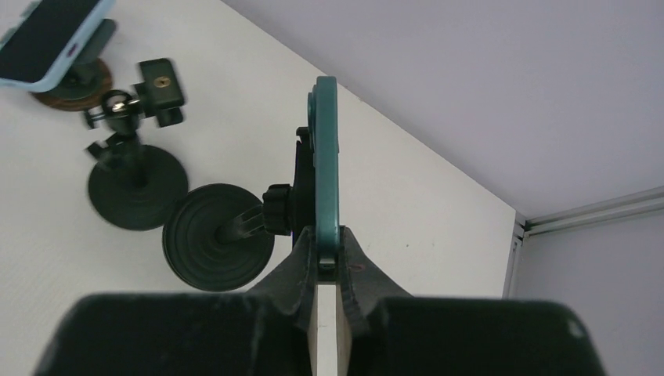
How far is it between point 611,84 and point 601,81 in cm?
1.3

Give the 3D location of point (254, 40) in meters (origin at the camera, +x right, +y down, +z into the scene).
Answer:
(-0.132, -0.257, 0.574)

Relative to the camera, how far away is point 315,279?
93 millimetres

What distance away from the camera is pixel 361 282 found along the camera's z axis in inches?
3.37

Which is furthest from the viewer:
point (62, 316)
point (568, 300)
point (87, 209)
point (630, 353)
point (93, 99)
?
point (568, 300)

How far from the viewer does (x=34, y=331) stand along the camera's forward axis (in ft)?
1.139

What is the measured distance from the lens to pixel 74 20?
0.355 meters

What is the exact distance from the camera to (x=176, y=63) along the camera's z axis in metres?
0.504

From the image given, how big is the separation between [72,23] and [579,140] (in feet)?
2.341

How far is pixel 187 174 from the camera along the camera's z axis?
45.8 cm

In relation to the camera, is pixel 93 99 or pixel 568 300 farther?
pixel 568 300

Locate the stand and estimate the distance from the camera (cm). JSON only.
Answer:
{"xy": [219, 235], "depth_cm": 34.0}

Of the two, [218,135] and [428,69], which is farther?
[428,69]

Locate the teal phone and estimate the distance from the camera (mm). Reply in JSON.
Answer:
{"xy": [326, 157], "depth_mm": 127}

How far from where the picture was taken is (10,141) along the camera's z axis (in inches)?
15.43

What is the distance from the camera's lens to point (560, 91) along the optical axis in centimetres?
49.4

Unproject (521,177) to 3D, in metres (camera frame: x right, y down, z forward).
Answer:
(0.369, -0.026, 0.656)

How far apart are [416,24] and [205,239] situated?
0.417 m

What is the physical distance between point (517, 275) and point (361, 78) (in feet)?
1.657
